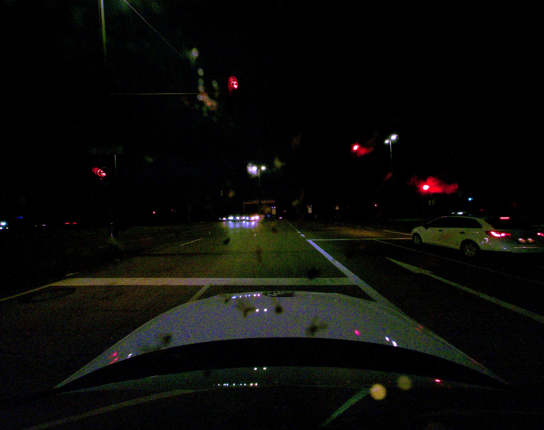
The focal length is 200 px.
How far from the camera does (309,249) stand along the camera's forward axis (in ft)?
28.8

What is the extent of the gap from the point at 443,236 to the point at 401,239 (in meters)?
3.76

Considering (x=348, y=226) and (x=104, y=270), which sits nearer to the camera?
(x=104, y=270)

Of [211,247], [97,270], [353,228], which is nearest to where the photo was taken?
[97,270]

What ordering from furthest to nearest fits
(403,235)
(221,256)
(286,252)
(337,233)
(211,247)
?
(337,233) → (403,235) → (211,247) → (286,252) → (221,256)

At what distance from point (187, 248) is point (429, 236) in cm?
1059

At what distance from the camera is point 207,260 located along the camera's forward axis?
690cm

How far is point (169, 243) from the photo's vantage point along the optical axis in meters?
11.5

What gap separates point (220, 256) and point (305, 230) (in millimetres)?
12137

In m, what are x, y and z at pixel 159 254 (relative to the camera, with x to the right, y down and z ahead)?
(-4.56, 1.59, 8.00)

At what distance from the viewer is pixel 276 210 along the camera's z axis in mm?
72751

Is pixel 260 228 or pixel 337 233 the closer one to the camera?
pixel 337 233

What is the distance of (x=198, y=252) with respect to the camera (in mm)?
8542

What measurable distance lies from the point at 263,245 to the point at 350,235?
696cm

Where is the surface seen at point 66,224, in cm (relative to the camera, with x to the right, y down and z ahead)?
(-3346, 169, 3246)

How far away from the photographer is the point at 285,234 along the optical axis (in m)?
16.0

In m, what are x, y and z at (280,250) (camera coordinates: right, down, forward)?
(0.21, 1.53, 8.62)

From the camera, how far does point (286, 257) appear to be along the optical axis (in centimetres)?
713

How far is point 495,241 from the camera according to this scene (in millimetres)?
6017

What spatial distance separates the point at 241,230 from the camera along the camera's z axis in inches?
810

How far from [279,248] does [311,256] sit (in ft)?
7.18

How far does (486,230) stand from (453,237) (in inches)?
43.2
